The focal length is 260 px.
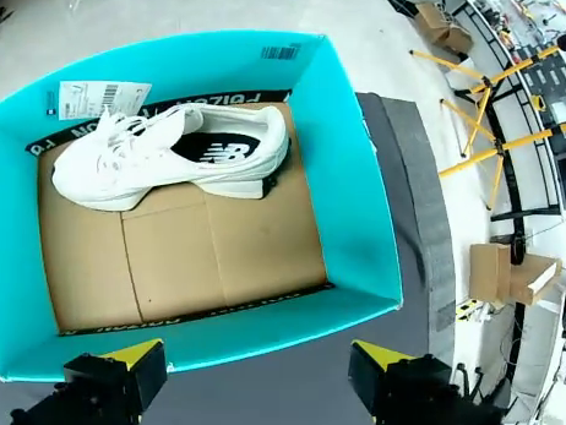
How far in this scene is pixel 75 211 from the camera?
263 mm

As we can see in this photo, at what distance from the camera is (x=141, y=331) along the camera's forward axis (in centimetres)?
23.1

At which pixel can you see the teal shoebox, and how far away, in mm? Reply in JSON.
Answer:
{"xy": [357, 212], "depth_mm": 251}

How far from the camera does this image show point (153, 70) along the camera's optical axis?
0.218 meters

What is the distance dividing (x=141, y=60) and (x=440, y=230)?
52.9cm

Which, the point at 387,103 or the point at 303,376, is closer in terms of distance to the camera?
the point at 303,376

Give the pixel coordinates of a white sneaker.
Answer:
[173, 152]

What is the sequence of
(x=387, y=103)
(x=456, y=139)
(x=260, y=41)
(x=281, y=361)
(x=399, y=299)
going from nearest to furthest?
(x=399, y=299), (x=260, y=41), (x=281, y=361), (x=387, y=103), (x=456, y=139)

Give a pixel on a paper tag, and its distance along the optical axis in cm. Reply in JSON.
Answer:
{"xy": [101, 101], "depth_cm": 22.5}

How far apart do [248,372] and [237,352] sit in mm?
183

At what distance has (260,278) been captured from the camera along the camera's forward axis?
0.316 meters

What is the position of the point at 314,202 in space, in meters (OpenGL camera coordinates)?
(0.042, 0.014, -0.342)

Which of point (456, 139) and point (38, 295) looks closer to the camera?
point (38, 295)

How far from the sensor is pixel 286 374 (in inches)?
12.27

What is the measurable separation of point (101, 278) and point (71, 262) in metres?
0.052

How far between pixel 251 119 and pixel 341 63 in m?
0.111

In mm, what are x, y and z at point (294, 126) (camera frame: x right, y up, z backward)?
(18, 125, -358)

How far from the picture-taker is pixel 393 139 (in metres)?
0.427

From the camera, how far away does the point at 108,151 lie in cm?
21.0

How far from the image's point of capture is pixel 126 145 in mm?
210
